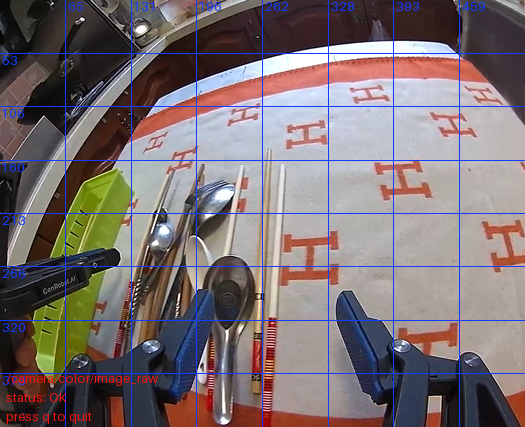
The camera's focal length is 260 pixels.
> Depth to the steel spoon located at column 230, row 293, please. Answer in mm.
about 187 mm
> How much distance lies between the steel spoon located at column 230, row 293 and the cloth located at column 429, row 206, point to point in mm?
about 179 mm
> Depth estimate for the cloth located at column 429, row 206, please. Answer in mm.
about 182 mm
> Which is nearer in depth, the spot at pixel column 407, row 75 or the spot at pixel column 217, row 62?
the spot at pixel column 407, row 75
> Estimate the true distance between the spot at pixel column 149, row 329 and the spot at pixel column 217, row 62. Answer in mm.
about 966 mm
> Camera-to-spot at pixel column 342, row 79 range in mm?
about 325 mm
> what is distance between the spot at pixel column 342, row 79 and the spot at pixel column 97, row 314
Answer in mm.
about 459 mm
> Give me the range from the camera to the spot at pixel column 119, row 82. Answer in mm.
about 571 mm
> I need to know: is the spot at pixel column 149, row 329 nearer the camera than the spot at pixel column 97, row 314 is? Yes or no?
yes
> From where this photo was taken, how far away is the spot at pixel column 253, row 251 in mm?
about 221 mm
